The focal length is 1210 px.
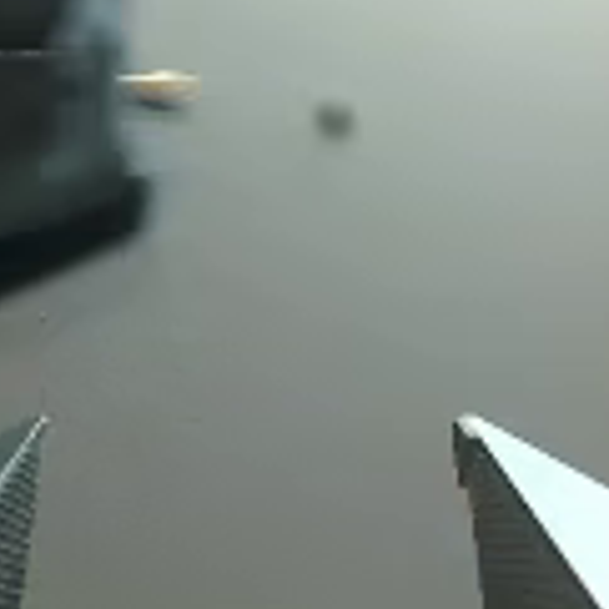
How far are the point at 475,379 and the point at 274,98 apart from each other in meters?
0.139

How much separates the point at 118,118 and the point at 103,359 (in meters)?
0.089

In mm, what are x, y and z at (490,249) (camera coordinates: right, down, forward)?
(71, -21, 465)

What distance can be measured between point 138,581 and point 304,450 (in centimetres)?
7.2

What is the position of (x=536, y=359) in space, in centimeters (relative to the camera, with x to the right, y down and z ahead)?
(8.4, 2.0, 44.9)

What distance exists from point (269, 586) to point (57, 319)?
122 mm

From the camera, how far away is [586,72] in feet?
1.644

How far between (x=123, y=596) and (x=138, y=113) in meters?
0.186

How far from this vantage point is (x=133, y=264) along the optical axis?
17.70 inches

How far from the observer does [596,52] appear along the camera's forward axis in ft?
1.658

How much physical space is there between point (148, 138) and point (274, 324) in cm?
9.2

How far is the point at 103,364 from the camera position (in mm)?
433

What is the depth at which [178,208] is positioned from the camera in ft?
1.511

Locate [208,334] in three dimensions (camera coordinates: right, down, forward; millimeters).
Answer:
(-35, 11, 441)

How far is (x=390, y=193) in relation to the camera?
471mm

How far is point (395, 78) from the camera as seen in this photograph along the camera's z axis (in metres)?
0.492

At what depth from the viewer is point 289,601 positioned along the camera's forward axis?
0.406m

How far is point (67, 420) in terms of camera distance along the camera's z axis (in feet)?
1.390
